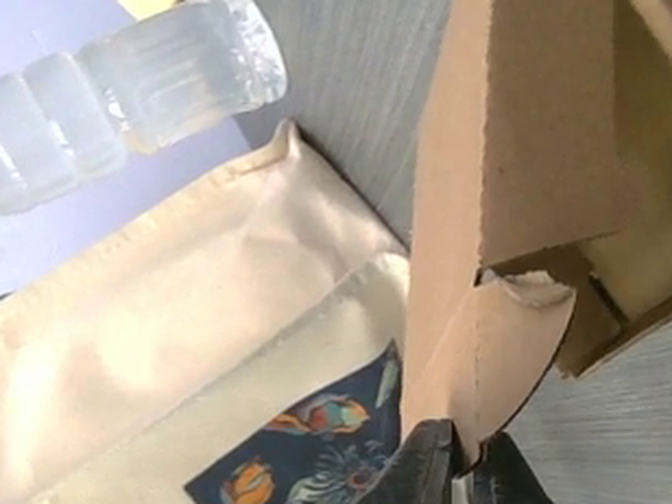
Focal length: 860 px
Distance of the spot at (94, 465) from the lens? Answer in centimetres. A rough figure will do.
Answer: Roughly 42 cm from the viewpoint.
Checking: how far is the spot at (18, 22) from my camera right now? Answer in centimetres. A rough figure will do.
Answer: 78 cm or so.
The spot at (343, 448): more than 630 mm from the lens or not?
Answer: No
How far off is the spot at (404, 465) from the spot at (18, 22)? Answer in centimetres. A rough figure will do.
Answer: It's about 74 cm.
